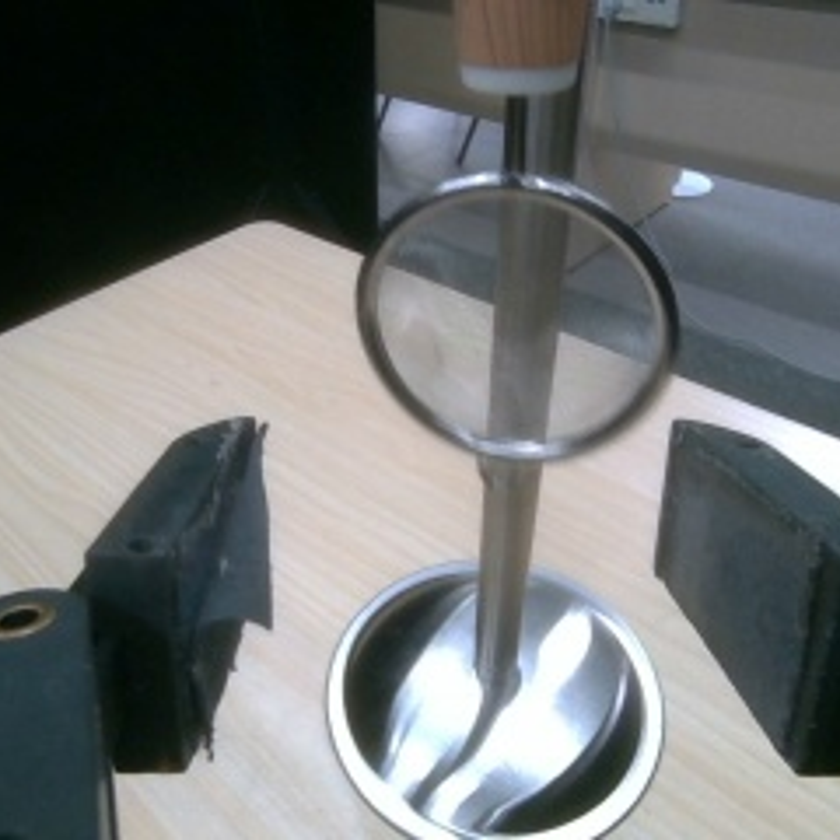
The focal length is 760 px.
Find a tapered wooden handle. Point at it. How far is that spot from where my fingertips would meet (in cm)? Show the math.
Where the fingertips would meet: pixel (451, 463), depth ~ 11.2 cm
Tapered wooden handle: pixel (523, 36), depth ~ 16.5 cm
Ahead = object depth - fingertip depth = 16.5 - 11.2 = 5.3 cm
Right of the fingertips ~ 2.0 cm
Down from the fingertips ~ -9.0 cm
Distance = sqrt(ahead**2 + right**2 + down**2) = sqrt(5.3**2 + 2.0**2 + (-9.0)**2) = 10.6 cm
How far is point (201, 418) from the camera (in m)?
0.497
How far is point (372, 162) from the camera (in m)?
1.658
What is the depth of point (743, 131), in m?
1.467
